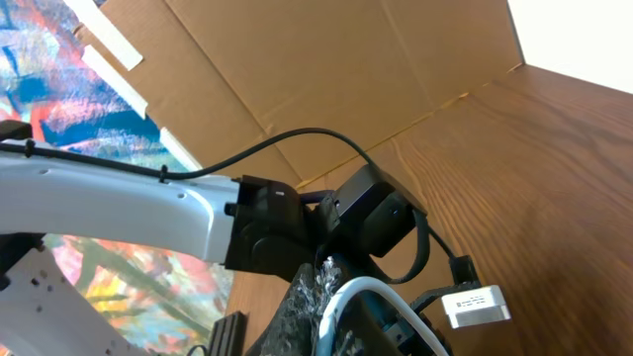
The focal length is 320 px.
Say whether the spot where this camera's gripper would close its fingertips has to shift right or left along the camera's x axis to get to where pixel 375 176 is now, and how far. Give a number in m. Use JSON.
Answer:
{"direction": "right", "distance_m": 0.053}

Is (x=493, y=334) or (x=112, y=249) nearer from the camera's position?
(x=493, y=334)

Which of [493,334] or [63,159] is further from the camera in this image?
[493,334]

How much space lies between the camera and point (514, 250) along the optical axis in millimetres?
404

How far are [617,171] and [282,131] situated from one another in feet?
2.06

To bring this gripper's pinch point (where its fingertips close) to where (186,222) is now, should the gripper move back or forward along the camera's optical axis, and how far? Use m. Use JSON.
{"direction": "forward", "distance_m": 0.139}

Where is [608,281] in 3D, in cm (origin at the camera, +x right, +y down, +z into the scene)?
(30.0, 10.7, 32.3)

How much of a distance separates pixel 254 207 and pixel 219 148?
0.63 metres

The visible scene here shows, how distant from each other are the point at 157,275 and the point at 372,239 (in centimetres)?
100.9

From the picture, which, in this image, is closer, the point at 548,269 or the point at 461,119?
the point at 548,269

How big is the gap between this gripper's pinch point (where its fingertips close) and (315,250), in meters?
0.17

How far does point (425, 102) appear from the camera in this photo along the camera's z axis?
77.6cm

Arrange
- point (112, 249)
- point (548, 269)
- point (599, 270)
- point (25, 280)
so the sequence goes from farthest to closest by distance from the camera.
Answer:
point (112, 249) → point (548, 269) → point (599, 270) → point (25, 280)

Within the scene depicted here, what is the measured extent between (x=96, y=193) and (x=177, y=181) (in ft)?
0.17

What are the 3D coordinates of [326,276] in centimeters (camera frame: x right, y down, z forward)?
(0.4, 2.8, 8.8)

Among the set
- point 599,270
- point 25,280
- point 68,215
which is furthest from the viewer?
point 599,270

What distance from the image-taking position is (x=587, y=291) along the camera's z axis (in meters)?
0.33

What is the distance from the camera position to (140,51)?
0.72m

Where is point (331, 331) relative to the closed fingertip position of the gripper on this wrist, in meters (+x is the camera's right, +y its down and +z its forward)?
(0.004, -0.005, -0.033)

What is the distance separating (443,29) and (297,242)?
2.134 ft

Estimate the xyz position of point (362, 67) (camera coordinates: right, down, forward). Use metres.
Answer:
(0.112, -0.250, 0.735)

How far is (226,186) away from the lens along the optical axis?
265 mm

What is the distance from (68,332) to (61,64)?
693mm

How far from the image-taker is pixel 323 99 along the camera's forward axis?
771mm

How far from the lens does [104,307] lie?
112.3cm

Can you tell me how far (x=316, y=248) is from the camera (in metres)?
0.27

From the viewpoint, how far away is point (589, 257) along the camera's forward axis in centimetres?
34.9
